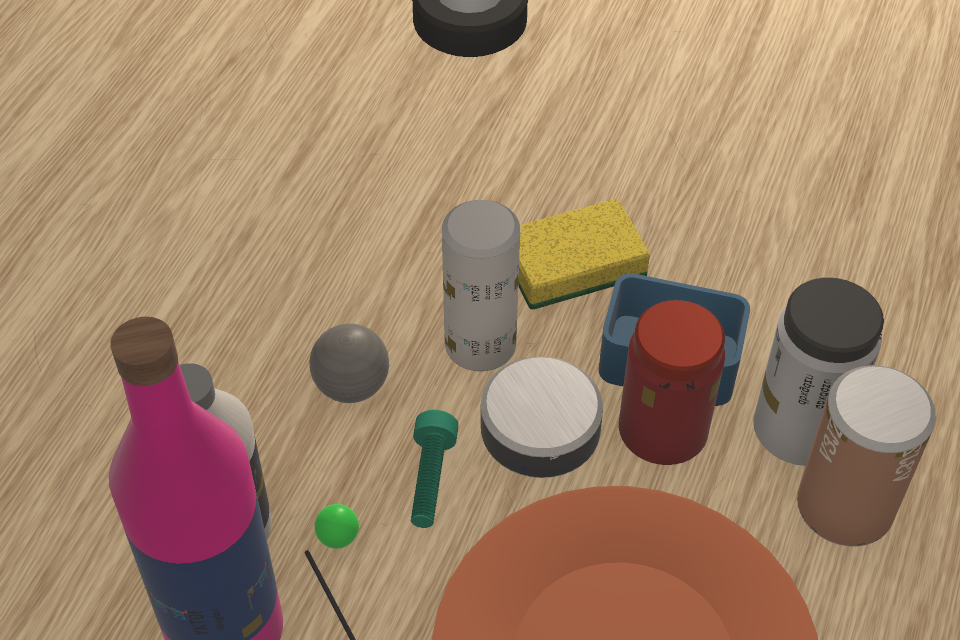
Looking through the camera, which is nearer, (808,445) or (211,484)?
(211,484)

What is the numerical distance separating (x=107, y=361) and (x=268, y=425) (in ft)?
0.447

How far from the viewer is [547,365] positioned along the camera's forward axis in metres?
1.037

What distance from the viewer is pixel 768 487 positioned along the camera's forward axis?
1015 millimetres

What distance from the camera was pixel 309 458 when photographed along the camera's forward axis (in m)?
1.029

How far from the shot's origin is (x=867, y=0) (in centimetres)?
134.1

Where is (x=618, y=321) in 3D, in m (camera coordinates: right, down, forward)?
(0.104, 0.001, 1.103)

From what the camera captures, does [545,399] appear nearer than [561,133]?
Yes

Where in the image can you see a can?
(541,416)

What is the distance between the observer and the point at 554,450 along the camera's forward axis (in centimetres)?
99.4

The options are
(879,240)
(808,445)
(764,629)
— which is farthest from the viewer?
(879,240)

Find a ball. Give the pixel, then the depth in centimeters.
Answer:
(336, 526), 96.4 centimeters

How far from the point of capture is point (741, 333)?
3.409 ft

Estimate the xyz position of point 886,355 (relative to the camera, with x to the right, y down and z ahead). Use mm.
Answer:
(301, 26, 1087)

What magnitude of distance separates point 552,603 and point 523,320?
0.784 ft

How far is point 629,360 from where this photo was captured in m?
0.970

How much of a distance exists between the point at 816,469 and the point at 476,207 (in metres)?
0.284

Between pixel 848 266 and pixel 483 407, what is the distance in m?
0.326

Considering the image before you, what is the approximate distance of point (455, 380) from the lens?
107.2 centimetres
